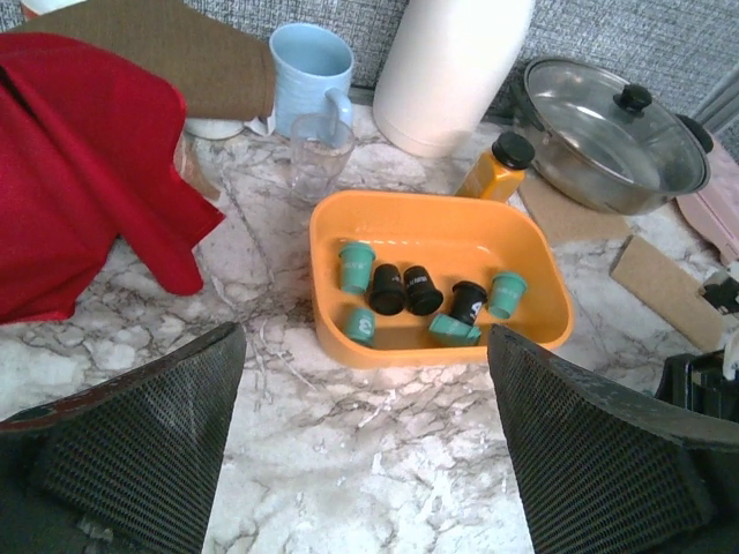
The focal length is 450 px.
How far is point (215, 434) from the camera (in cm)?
12.3
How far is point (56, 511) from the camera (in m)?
0.064
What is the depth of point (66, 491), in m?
0.064
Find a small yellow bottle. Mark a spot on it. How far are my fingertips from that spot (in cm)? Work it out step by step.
Where the fingertips would meet: at (350, 333), depth ≈ 15.0 cm
Small yellow bottle: at (497, 173), depth ≈ 46.7 cm
Ahead = object depth − fingertip depth = 46.7 − 15.0 = 31.7 cm
Right of the fingertips ≈ 13.8 cm
Down from the fingertips ≈ -12.6 cm
Total distance = √(ahead² + right² + down²) = √(31.7² + 13.8² + (-12.6)²) = 36.8 cm
